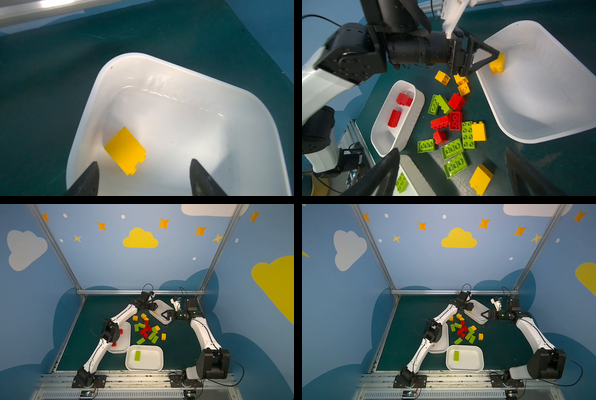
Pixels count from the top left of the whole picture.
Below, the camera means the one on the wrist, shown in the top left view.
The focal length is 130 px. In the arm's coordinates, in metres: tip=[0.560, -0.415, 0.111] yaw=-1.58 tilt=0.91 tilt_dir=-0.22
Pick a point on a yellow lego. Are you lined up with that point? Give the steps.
Yellow lego: pixel (125, 151)
Where the gripper would land if lowered vertically: (130, 158)
Offset right in the picture ≈ -0.006 m
Offset up in the picture ≈ 0.008 m
Picture right, in the arm's axes = (cos(yaw), sin(yaw)) = (cos(-1.58), sin(-1.58)) = (-0.009, -1.000)
Picture up, in the arm's axes = (-sin(yaw), cos(yaw)) = (1.000, -0.009)
Move = offset right × picture right + offset up × picture up = -0.006 × (-0.009, -1.000) + 0.008 × (1.000, -0.009) = (0.008, 0.006) m
Goal = tip + move = (0.560, -0.415) + (0.008, 0.006) = (0.568, -0.409) m
Length of the move = √(0.008² + 0.006²) = 0.010 m
Lined up (within 0.02 m)? 0.010 < 0.02, so yes
